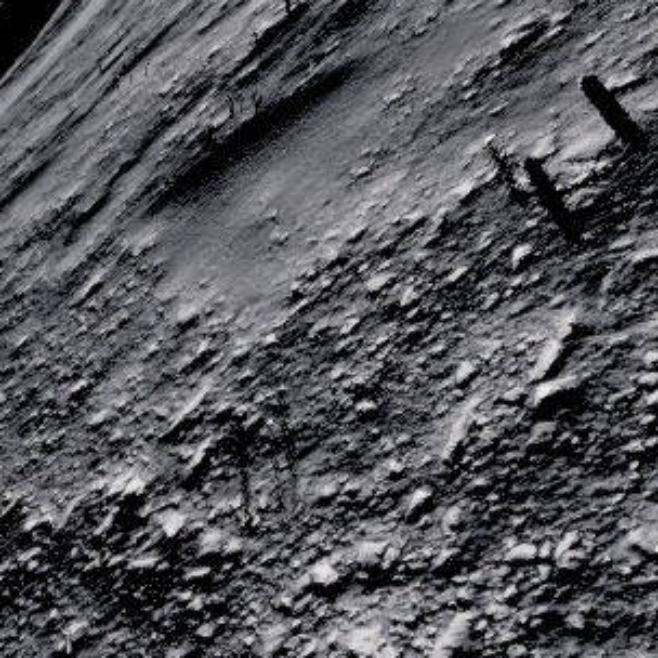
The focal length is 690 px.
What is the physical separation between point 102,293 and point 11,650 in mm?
1853

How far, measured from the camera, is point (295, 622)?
4.52ft

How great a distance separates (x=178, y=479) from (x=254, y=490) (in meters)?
0.33

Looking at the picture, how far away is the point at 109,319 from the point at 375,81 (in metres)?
1.45

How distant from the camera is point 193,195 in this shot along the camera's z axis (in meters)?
3.34

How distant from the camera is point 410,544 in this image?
4.46 ft

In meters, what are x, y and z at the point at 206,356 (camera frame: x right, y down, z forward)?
(-0.42, 0.09, 2.30)

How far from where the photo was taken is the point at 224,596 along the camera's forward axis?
1.53 m

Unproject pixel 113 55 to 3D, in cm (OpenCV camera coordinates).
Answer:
(-252, -312, 808)

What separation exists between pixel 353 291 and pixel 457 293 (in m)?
0.35

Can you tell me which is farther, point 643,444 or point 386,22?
point 386,22

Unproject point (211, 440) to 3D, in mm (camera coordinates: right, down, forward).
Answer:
(-346, 325, 1964)

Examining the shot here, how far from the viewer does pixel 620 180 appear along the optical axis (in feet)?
5.63

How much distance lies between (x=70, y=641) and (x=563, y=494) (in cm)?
132

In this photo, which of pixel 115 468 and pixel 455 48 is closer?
pixel 115 468

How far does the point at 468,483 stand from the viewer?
138 centimetres

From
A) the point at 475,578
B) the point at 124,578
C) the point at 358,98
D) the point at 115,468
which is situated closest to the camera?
the point at 475,578

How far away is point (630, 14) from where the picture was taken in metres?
2.12

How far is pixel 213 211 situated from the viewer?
3071 millimetres

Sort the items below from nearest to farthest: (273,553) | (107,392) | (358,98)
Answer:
1. (273,553)
2. (107,392)
3. (358,98)

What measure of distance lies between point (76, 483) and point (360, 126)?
5.38 ft

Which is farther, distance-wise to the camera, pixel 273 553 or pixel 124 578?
pixel 124 578

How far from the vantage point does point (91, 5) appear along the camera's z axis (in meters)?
19.5
